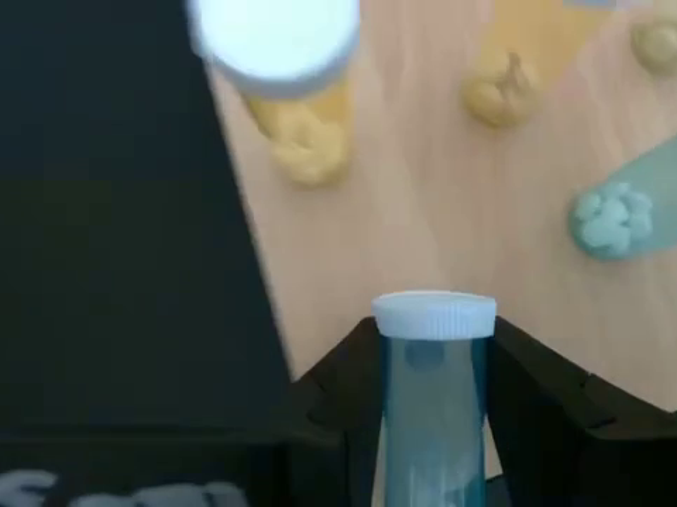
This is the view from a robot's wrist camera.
distance from the surface at x=384, y=407 to the surface at x=35, y=272 is roughly 142 mm
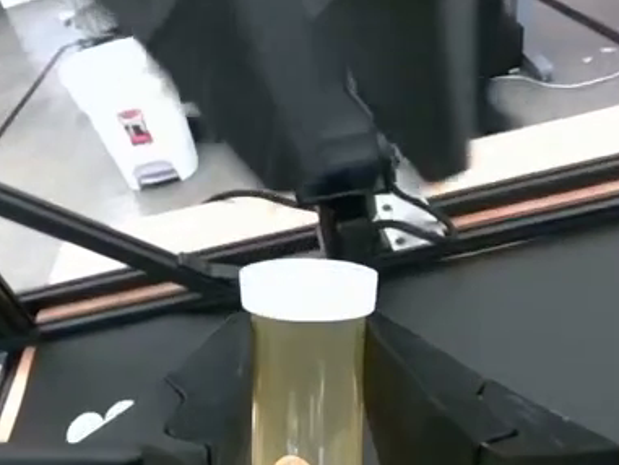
distance from the surface at x=259, y=205 to the surface at x=212, y=365 is roughly 555 mm
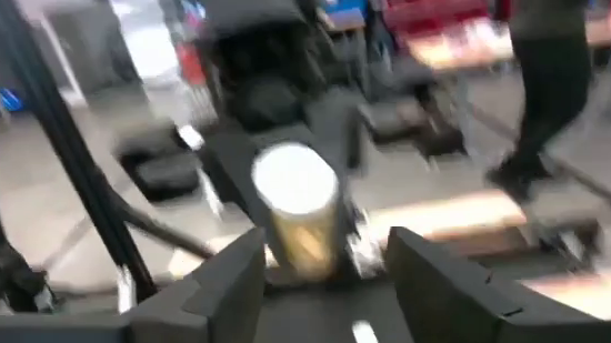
distance from the surface at x=108, y=81 to the surface at x=483, y=61 is roughly 4701 mm
